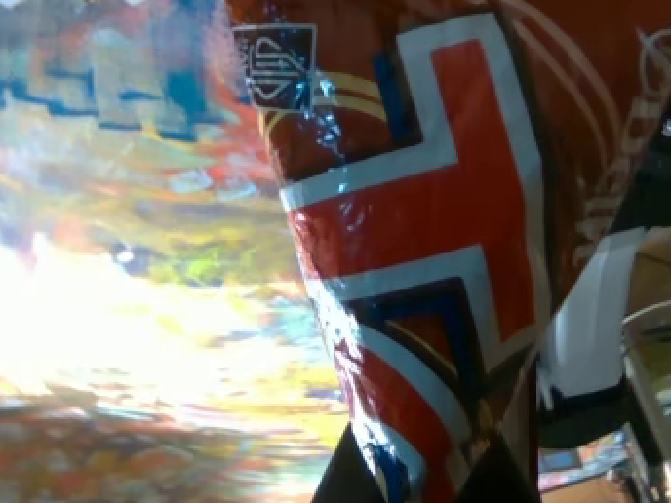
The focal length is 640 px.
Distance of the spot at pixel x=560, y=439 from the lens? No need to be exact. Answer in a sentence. The spot at pixel x=560, y=439 is at a depth of 50 cm.
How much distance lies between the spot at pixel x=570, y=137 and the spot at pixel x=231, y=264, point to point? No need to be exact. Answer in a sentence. The actual distance between the spot at pixel x=570, y=137 and the spot at pixel x=231, y=264 is close to 126 cm.
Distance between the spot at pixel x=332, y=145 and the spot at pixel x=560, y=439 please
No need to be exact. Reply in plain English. Straight-line distance, the spot at pixel x=332, y=145 to the spot at pixel x=560, y=439: 50 cm.
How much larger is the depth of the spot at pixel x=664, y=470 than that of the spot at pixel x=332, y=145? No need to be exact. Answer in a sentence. The front-to-back separation from the spot at pixel x=332, y=145 back to the spot at pixel x=664, y=470 is 116 cm.
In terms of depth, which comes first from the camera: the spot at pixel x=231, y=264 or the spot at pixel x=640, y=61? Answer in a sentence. Checking the spot at pixel x=231, y=264 against the spot at pixel x=640, y=61, the one with less depth is the spot at pixel x=640, y=61.
